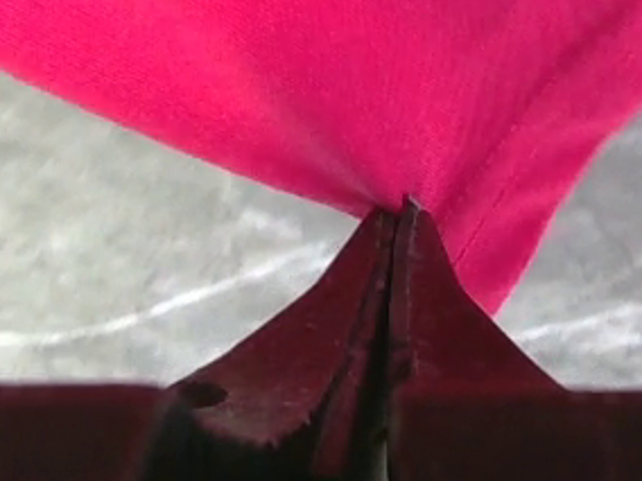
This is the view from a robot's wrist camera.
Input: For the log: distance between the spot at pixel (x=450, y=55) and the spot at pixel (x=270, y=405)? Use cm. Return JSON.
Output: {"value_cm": 7.5}
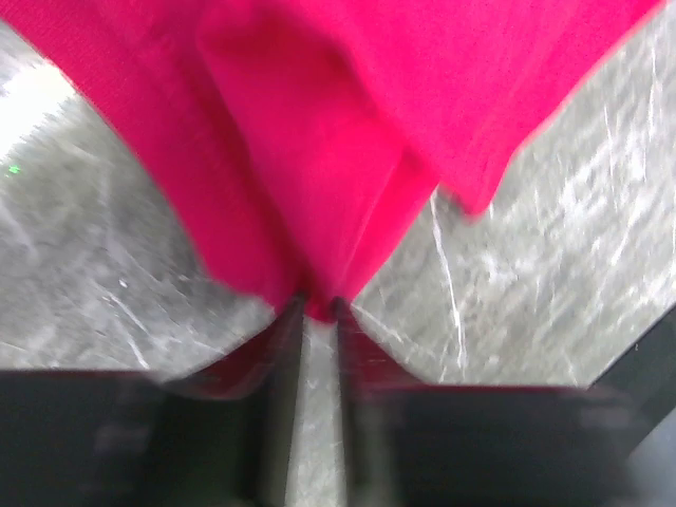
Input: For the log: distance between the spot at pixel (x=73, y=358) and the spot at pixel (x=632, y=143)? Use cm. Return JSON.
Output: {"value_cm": 27.2}
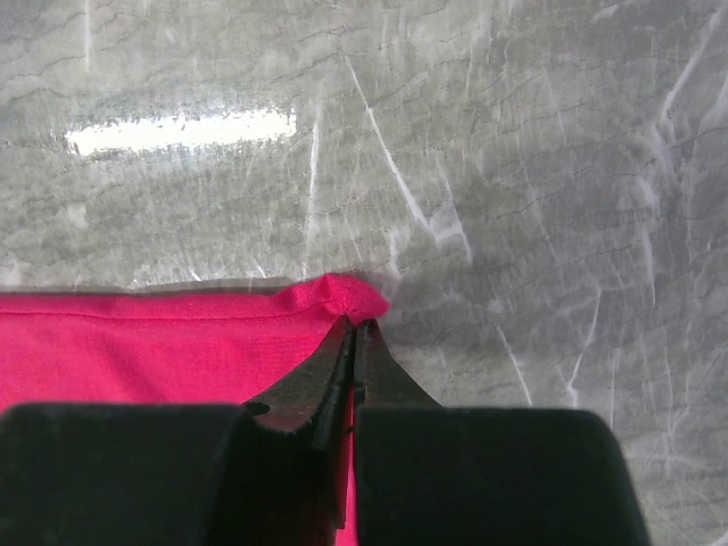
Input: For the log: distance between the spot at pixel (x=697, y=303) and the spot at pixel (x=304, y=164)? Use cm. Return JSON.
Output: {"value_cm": 12.8}
